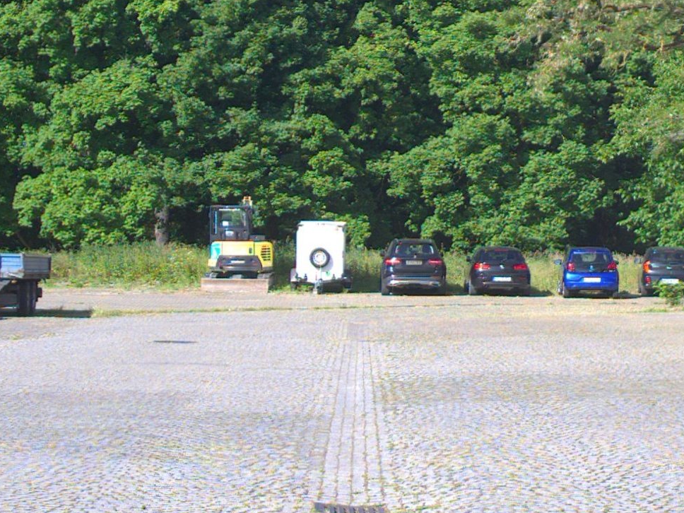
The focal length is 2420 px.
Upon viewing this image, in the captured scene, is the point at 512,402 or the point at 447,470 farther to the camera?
the point at 512,402

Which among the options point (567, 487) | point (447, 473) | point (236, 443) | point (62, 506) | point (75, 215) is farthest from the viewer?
point (75, 215)

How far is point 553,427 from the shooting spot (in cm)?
2042

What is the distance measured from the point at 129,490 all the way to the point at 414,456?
3407mm

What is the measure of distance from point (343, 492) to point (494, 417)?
6148 millimetres

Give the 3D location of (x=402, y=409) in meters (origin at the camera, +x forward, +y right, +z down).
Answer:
(23.33, 0.58, 1.46)

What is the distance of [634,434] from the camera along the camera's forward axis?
19314 mm

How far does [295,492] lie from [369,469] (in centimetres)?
183

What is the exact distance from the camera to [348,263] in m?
70.9

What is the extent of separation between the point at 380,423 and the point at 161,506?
23.9 feet

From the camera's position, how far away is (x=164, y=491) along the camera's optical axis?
609 inches

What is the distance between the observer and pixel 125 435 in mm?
19449

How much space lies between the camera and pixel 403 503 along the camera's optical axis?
15.4 m

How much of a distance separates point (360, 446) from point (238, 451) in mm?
1281

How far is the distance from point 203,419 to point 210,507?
674cm

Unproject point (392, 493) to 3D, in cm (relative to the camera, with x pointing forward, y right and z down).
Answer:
(1591, 33, 155)

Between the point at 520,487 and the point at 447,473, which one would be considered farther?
the point at 447,473

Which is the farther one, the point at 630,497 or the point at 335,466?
the point at 335,466

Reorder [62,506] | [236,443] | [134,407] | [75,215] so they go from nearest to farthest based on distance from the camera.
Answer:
[62,506], [236,443], [134,407], [75,215]

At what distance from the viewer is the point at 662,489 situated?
1522 cm

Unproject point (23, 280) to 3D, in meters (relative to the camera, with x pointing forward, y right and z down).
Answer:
(52.11, -6.84, 0.53)

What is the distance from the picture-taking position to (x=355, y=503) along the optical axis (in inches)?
604

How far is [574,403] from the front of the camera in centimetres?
2336
